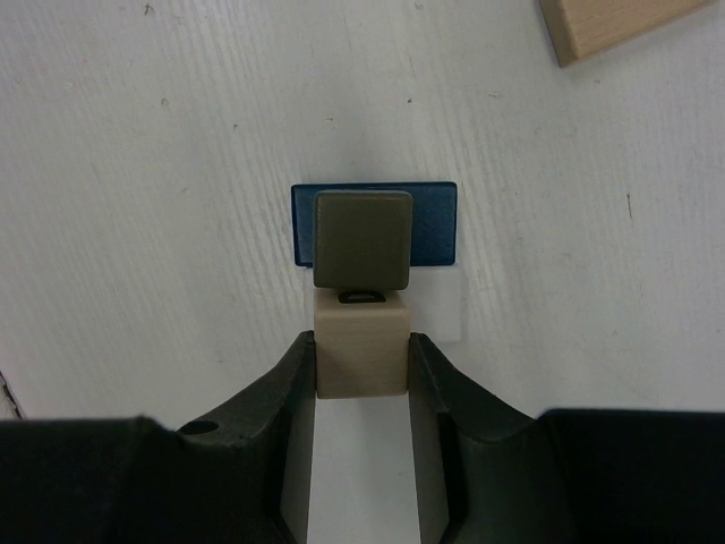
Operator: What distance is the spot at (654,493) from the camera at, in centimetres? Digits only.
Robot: 3.1
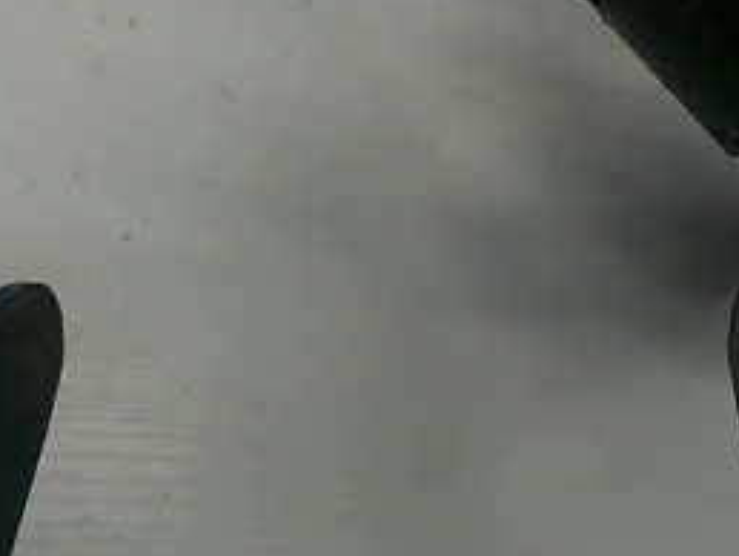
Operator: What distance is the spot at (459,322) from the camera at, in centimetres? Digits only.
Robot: 31.4
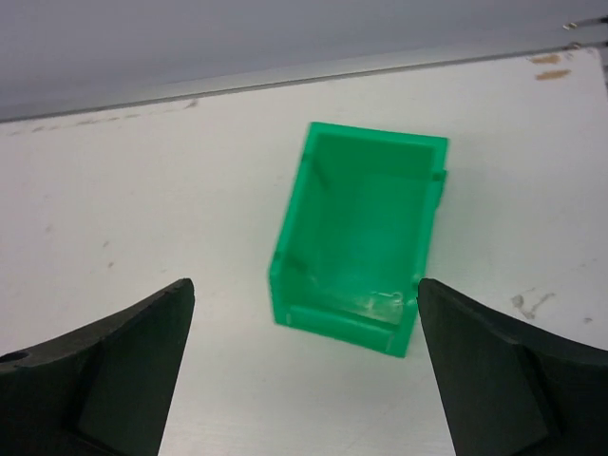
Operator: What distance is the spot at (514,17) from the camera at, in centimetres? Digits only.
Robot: 38.4
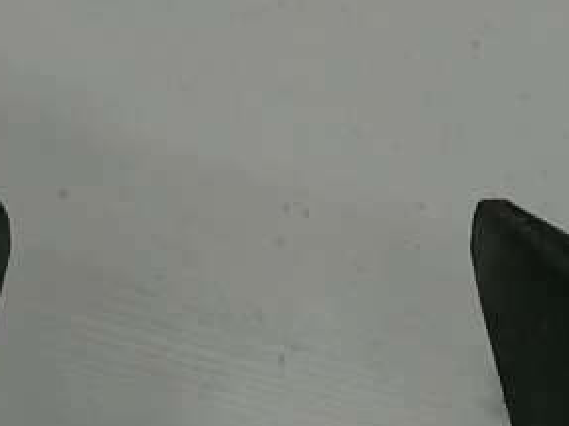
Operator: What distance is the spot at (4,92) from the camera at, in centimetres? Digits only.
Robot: 29.0
